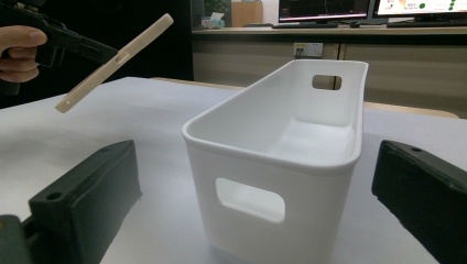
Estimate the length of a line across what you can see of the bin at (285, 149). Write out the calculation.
Actual size ~ 8.8 cm
Edge pixels: (188, 157), (355, 164)
Apparent size = sqrt((355 - 188)**2 + (164 - 157)**2) = 167 px
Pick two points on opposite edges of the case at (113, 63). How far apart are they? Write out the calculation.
Actual size ~ 16.8 cm
Edge pixels: (57, 110), (171, 16)
Apparent size = sqrt((171 - 57)**2 + (110 - 16)**2) = 148 px
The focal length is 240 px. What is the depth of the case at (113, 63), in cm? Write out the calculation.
Distance = focal length * actual size / apparent size = 240 * 16.8 / 148 = 27.2 cm
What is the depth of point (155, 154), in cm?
30.5
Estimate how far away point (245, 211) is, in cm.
14.1
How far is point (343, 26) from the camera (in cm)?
151.5
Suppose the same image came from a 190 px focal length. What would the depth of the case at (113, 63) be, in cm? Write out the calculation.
Distance = focal length * actual size / apparent size = 190 * 16.8 / 148 = 21.6 cm
